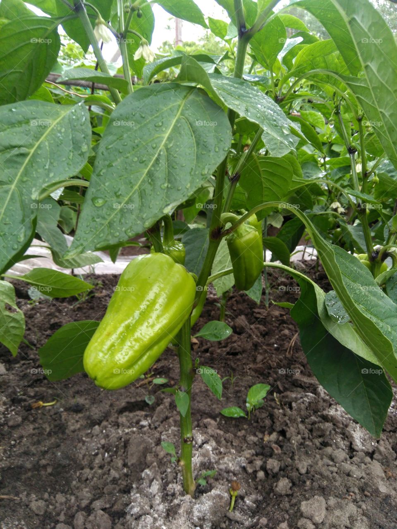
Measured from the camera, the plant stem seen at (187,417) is 0.434 meters away.
